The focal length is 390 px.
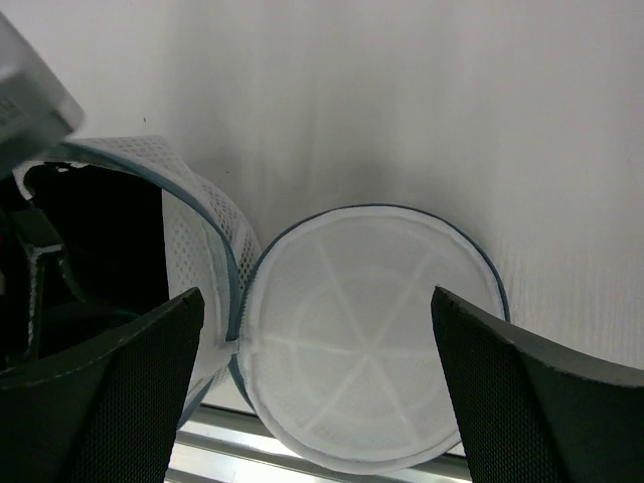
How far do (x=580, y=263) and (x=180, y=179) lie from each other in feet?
0.72

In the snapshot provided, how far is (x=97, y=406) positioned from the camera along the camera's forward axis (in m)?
0.08

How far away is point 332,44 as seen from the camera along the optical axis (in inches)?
10.07

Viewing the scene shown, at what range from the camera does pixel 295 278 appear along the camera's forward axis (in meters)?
0.23

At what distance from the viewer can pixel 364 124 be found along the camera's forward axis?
0.25m

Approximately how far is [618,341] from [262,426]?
0.22 meters

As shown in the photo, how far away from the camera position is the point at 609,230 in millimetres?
213

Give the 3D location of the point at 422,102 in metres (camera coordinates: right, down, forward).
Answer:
(0.063, -0.086, 0.240)

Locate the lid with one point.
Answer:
[372, 332]

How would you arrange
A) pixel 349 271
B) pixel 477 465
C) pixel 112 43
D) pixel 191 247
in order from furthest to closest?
pixel 112 43, pixel 349 271, pixel 191 247, pixel 477 465

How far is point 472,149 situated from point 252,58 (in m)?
0.16

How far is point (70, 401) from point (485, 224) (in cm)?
21.7

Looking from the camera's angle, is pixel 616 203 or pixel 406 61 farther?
pixel 406 61

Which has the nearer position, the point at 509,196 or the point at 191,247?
the point at 191,247

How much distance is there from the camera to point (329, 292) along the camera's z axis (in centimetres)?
22.3

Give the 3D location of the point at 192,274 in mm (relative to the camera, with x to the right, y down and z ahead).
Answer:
(-63, 16, 196)

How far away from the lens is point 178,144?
11.32 inches

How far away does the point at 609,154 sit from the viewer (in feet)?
0.70
